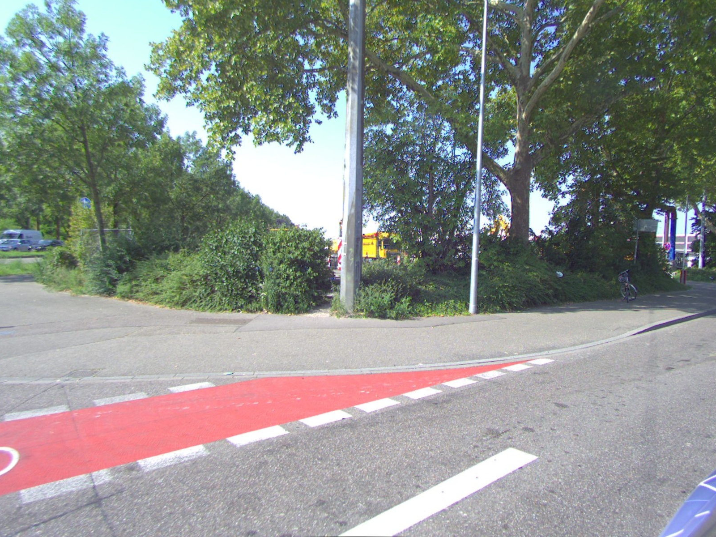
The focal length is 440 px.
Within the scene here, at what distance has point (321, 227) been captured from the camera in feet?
38.3

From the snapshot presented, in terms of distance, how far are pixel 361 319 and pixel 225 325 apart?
286 centimetres

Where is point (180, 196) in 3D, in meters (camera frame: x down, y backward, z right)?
(-5.08, -32.47, -13.02)

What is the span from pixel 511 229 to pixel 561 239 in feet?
14.9

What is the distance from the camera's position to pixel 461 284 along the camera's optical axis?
1251 cm

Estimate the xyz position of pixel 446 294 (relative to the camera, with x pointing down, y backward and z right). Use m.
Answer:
(0.65, -11.57, 2.32)

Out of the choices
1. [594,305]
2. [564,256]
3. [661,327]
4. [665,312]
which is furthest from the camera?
[564,256]

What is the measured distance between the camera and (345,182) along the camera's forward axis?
1038 centimetres

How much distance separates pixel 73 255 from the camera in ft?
55.4

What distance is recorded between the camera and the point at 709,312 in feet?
45.9

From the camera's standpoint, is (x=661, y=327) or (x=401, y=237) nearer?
(x=661, y=327)

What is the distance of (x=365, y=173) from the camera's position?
40.6 feet

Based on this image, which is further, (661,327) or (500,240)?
(500,240)

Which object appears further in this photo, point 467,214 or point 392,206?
point 467,214

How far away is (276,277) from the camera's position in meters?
10.4

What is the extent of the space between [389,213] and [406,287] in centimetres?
287

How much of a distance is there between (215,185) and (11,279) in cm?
2125

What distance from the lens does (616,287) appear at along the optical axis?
17206mm

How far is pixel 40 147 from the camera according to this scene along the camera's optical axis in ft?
40.8

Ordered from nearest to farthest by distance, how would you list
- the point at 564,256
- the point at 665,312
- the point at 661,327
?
the point at 661,327 < the point at 665,312 < the point at 564,256

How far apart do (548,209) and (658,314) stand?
422 inches

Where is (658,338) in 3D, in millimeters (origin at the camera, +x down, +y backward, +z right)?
(1362, -9072, 6113)

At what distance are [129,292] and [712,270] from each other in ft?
126
